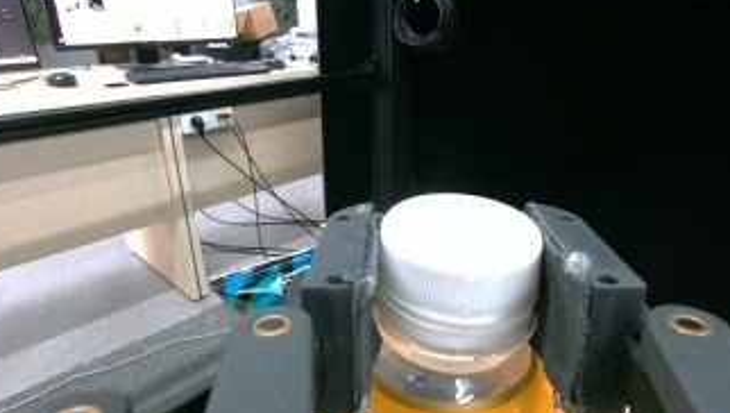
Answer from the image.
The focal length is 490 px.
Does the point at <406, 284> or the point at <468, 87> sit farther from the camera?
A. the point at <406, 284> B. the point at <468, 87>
B

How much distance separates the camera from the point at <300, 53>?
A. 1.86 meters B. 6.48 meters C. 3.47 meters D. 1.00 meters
A

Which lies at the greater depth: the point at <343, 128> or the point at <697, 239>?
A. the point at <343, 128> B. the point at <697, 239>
A

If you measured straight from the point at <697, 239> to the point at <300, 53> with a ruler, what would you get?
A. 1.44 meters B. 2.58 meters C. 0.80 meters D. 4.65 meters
A

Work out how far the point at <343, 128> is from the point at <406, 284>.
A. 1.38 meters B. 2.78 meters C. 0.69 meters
A

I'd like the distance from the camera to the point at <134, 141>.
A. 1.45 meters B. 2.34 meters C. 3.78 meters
A

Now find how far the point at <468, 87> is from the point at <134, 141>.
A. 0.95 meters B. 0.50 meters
A

